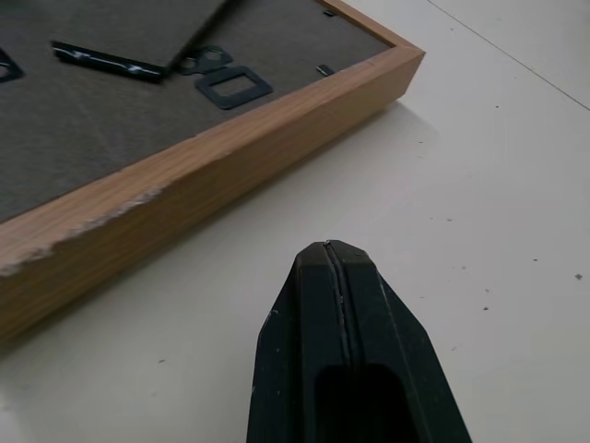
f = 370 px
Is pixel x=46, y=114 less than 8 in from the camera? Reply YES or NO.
YES

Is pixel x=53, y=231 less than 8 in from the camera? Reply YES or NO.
YES

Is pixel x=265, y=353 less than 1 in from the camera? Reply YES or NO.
NO

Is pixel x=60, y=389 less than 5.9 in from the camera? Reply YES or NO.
YES

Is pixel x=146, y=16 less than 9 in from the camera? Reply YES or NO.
YES

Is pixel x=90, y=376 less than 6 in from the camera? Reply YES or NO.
YES

